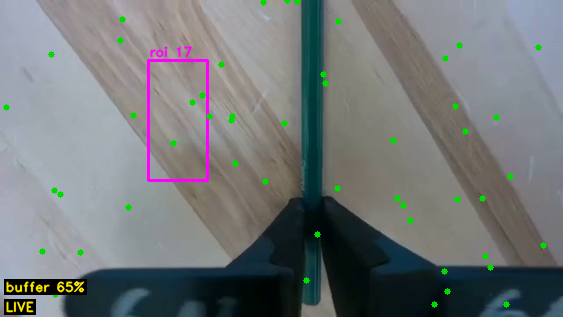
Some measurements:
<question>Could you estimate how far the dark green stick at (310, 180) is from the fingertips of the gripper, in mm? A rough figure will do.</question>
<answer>Around 21 mm, I'd say.</answer>
